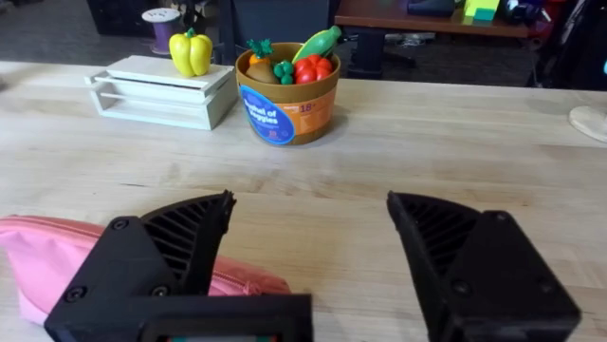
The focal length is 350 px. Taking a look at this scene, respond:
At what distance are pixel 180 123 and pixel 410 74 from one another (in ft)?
7.854

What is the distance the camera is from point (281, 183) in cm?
42.0

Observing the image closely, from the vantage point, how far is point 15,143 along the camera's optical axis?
0.477 m

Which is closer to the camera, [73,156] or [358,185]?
[358,185]

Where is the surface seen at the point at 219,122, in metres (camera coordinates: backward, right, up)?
(-0.524, -0.133, 0.067)

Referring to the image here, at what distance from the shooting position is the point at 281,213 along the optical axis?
15.14 inches

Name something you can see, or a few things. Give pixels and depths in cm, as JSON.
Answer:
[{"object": "white rack", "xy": [161, 90], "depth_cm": 51.2}]

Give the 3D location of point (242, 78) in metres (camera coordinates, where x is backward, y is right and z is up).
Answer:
(-0.426, -0.080, 0.108)

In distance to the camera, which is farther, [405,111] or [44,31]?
[44,31]

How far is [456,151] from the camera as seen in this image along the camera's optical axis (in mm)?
474

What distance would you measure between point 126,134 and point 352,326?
0.402 metres

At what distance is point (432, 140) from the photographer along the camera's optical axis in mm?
494

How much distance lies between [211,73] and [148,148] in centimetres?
14.9

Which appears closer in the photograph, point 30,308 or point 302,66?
point 30,308

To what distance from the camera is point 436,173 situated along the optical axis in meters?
0.439

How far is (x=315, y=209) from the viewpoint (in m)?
0.389

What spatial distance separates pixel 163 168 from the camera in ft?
1.439

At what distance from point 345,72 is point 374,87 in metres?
1.160
